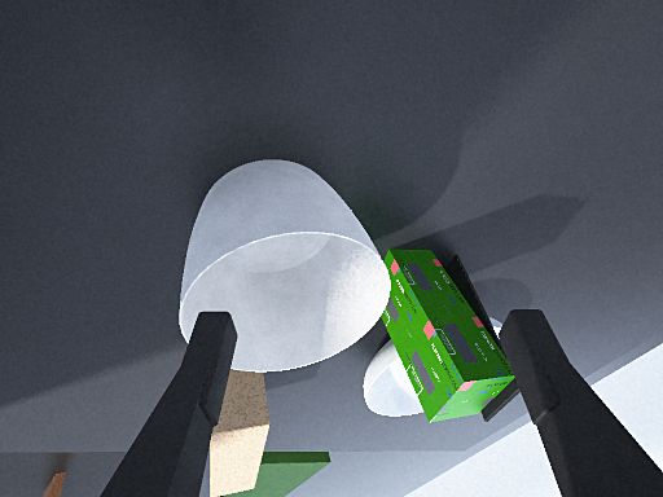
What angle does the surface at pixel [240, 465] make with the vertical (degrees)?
approx. 90°

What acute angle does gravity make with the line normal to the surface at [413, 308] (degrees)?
approx. 89°

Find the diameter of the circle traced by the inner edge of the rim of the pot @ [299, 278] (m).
approx. 0.13 meters

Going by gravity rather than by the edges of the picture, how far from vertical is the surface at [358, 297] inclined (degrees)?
approx. 3°

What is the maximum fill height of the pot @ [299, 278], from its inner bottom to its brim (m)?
approx. 0.09 meters

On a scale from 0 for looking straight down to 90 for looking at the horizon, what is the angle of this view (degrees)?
approx. 44°

